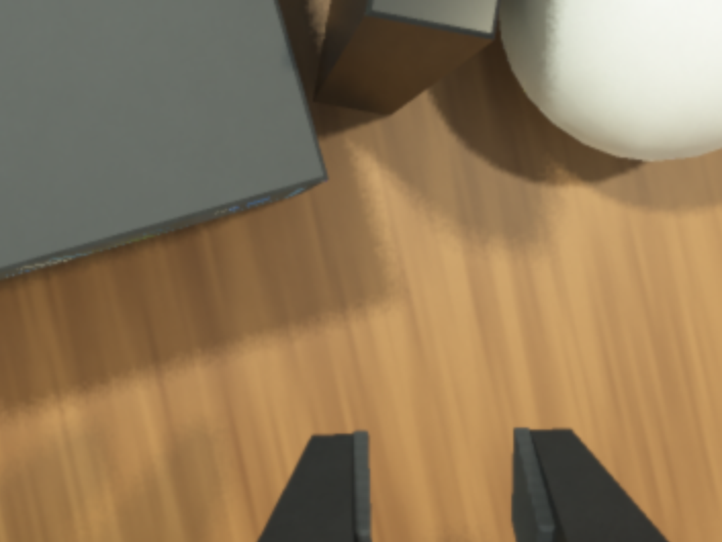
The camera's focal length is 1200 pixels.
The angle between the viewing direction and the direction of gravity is 6°.
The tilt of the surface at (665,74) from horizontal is 37°.
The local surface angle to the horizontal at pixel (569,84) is 66°.
